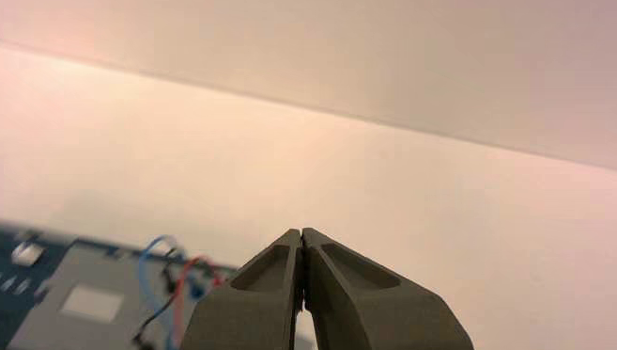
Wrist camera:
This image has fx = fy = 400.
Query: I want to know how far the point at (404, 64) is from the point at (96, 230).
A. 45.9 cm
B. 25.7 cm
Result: A. 45.9 cm
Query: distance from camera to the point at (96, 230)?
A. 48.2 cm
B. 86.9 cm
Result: A. 48.2 cm
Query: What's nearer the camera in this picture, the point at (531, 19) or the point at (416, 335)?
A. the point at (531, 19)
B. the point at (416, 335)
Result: B. the point at (416, 335)
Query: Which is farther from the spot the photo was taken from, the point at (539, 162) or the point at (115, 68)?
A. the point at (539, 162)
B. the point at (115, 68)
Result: B. the point at (115, 68)
